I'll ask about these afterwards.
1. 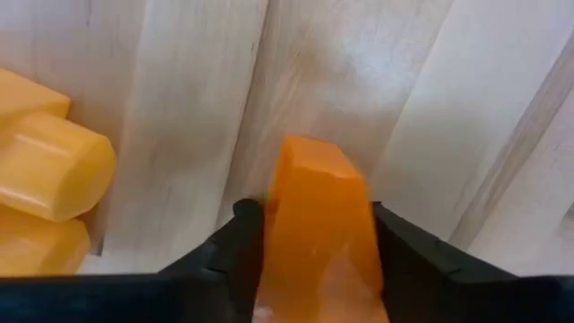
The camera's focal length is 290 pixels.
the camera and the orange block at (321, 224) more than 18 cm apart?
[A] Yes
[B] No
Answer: [B] No
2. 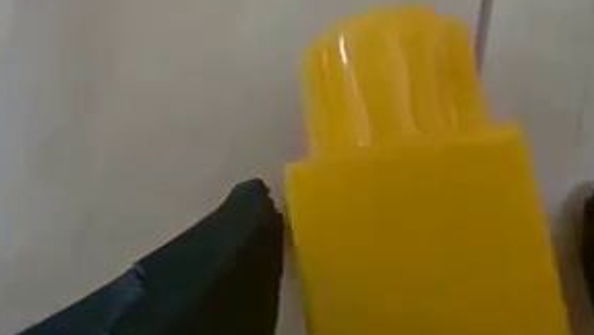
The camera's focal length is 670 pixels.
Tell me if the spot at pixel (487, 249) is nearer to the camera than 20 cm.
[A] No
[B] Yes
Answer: [B] Yes
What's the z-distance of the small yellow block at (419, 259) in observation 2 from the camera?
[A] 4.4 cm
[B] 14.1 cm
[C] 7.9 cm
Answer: [C] 7.9 cm
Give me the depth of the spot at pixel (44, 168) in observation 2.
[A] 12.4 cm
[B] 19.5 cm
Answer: [A] 12.4 cm
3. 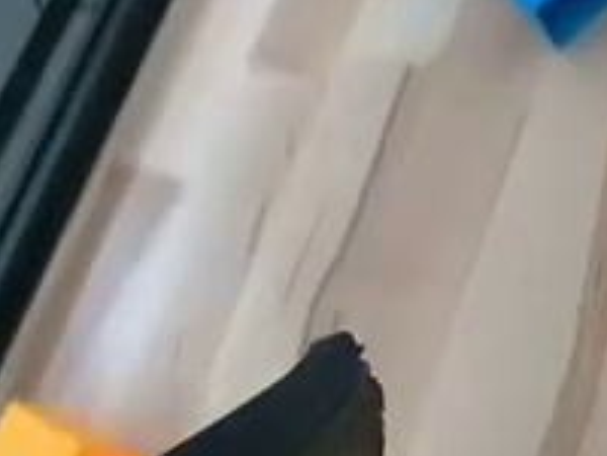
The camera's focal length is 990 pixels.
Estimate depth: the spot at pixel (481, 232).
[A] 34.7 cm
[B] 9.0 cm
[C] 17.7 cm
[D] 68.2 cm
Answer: [A] 34.7 cm
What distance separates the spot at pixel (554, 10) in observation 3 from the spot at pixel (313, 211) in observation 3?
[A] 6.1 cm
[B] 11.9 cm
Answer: [B] 11.9 cm
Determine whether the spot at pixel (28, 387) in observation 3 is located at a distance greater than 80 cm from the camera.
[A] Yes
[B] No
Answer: [B] No
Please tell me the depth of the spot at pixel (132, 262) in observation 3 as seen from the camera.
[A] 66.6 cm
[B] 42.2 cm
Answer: [B] 42.2 cm
